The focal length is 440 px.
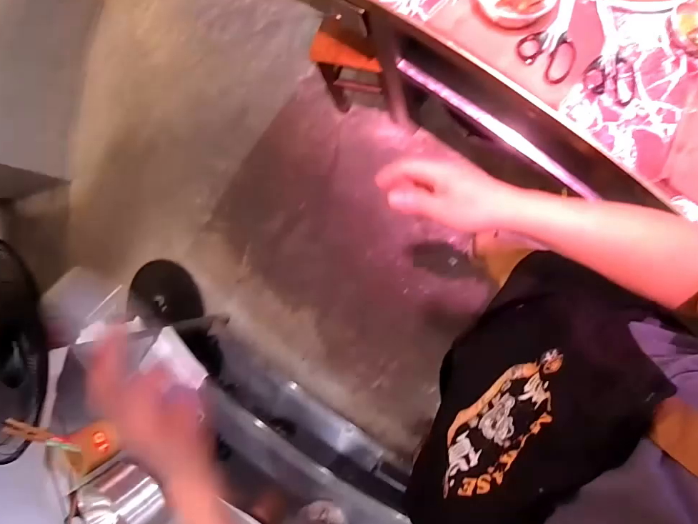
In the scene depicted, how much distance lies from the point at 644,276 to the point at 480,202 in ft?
0.580

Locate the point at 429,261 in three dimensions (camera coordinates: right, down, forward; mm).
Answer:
(264, -1, 1422)

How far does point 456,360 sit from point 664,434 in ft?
1.236

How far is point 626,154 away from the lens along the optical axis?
0.575 metres

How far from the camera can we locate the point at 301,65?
4.992 feet

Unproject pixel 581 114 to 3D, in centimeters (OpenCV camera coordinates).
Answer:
(35.5, -23.9, 59.4)

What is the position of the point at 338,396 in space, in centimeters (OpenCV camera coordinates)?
(-5.1, 46.0, 148.1)

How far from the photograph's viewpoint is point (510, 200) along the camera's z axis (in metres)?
0.400

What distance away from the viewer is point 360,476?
1.356 m

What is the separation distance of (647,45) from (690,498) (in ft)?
2.458

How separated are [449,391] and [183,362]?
0.871 m

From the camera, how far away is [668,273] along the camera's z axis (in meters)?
0.326

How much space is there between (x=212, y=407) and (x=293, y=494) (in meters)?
0.306

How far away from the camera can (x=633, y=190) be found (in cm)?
77.8

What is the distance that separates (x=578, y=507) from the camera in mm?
187

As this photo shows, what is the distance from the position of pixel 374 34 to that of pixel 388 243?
754mm

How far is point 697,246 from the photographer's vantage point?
1.007 feet

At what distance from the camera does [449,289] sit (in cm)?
140.7
